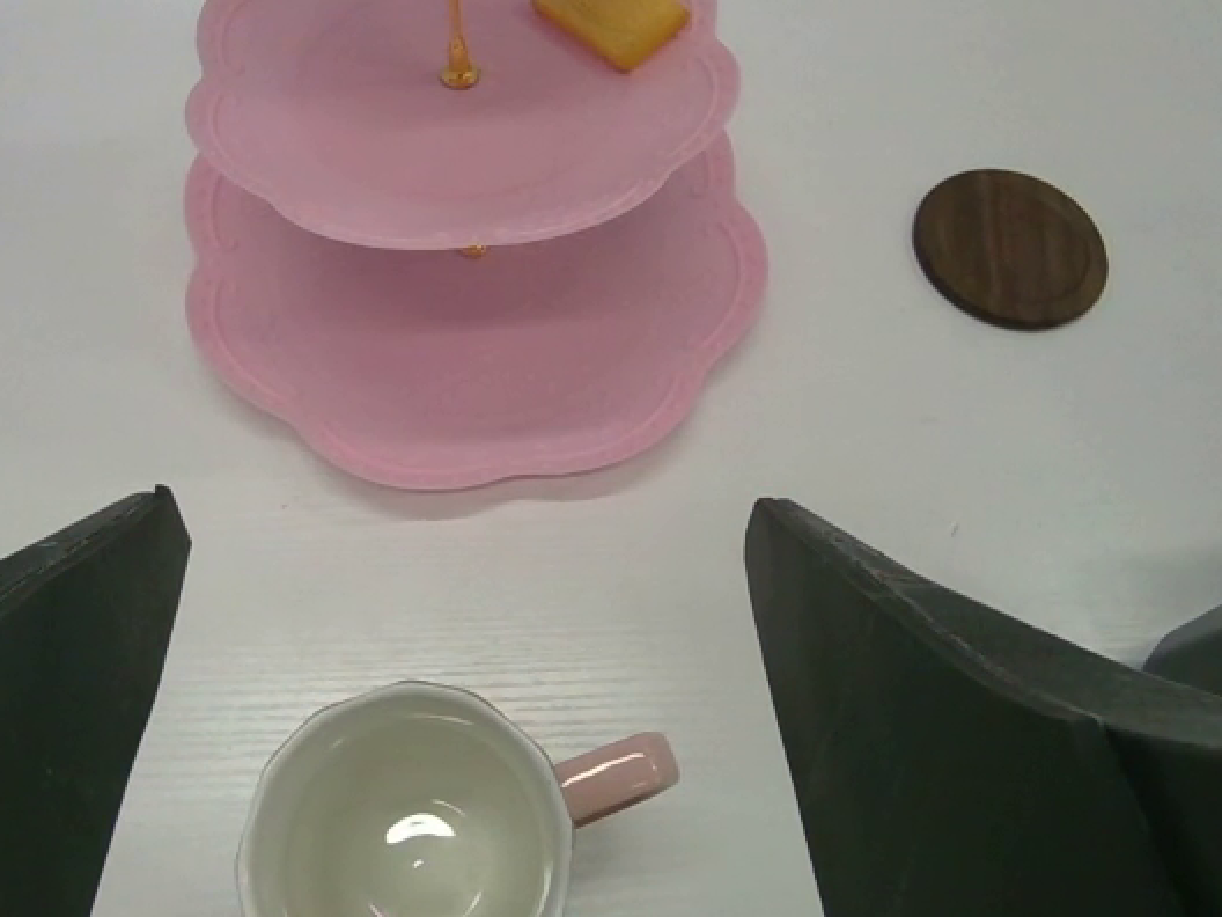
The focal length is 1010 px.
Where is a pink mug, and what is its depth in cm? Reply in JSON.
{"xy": [415, 818], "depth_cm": 33.0}
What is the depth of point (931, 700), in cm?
8.9
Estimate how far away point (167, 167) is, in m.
0.488
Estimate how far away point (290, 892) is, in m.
0.267
